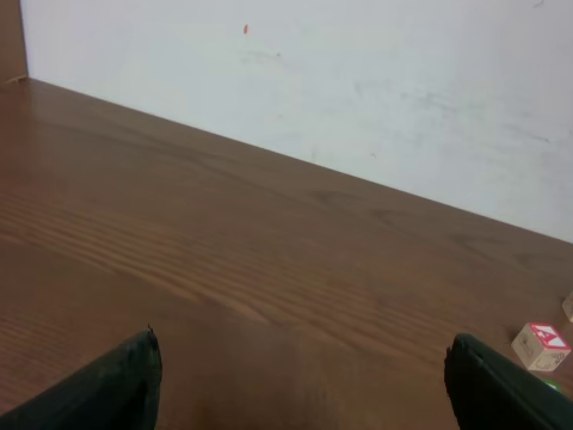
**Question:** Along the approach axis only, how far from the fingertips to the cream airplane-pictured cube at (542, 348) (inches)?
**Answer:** 7.0 inches.

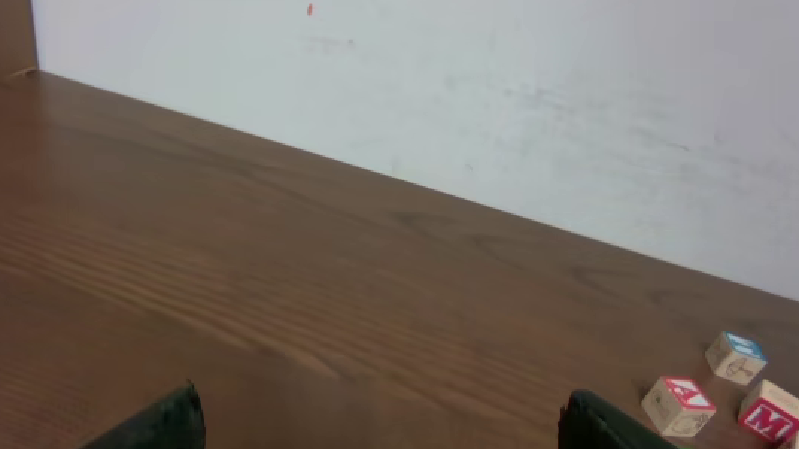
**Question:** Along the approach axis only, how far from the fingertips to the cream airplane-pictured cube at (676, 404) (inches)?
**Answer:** 7.2 inches.

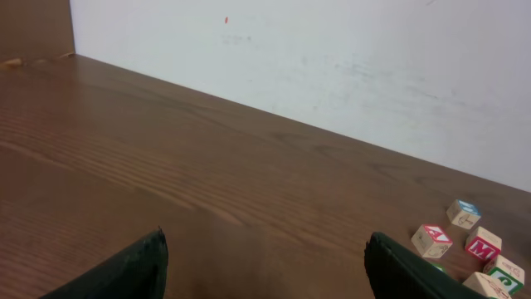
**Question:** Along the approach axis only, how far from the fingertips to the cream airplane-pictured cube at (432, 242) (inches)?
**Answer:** 7.0 inches.

